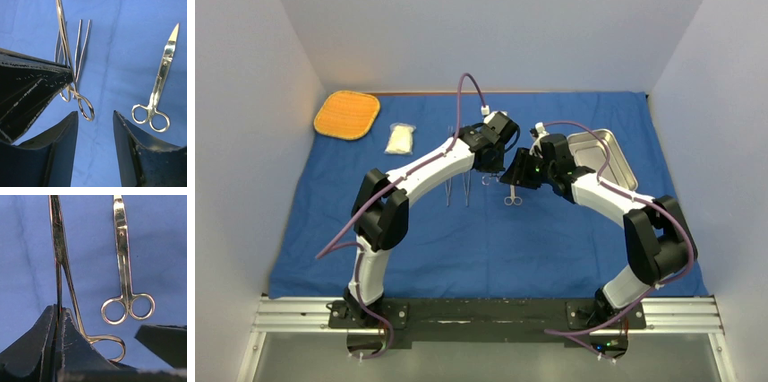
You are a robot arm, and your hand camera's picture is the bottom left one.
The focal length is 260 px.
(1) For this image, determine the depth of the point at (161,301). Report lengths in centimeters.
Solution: Its depth is about 26.6 cm.
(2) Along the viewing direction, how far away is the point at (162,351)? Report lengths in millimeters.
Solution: Somewhere near 173 mm.
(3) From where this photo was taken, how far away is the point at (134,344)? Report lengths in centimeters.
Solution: About 27.6 cm.
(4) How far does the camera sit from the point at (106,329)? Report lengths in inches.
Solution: I'd estimate 10.5 in.
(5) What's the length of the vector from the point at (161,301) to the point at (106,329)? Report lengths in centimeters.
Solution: approx 6.2 cm
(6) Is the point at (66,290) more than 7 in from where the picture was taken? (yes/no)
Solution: Yes
